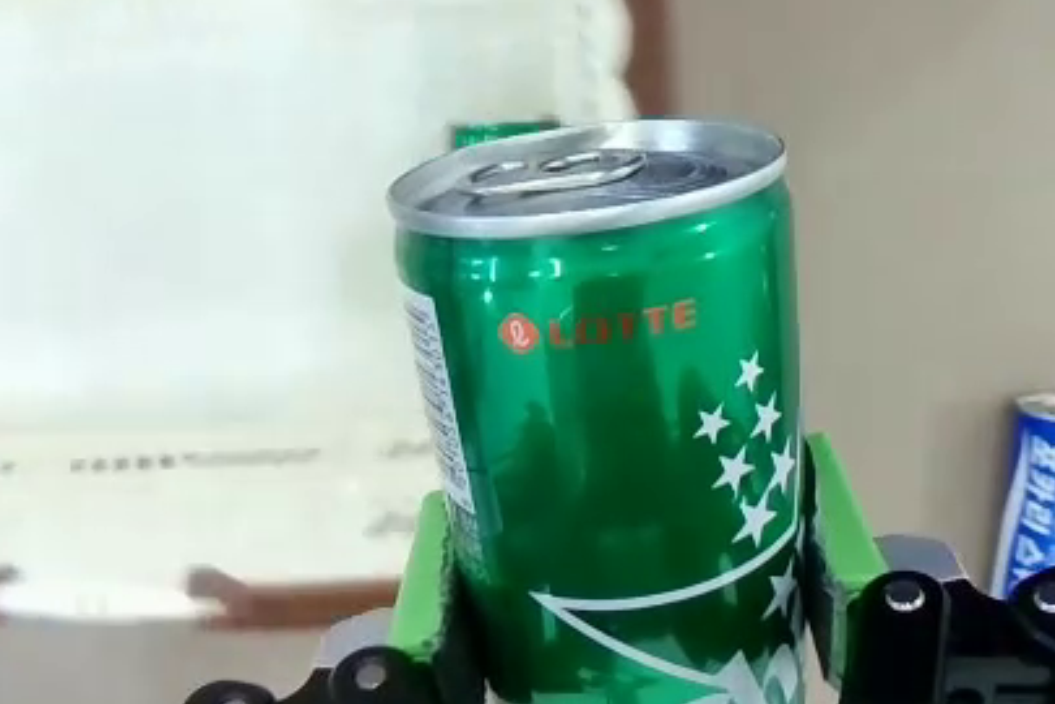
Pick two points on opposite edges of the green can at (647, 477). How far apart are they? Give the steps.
Real span ≈ 4.6 cm
Edge pixels: (446, 499), (804, 461)
Apparent span = √((804 - 446)² + (499 - 461)²) = 360 px
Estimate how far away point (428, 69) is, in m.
0.439
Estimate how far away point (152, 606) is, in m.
0.256
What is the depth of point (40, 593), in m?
0.252
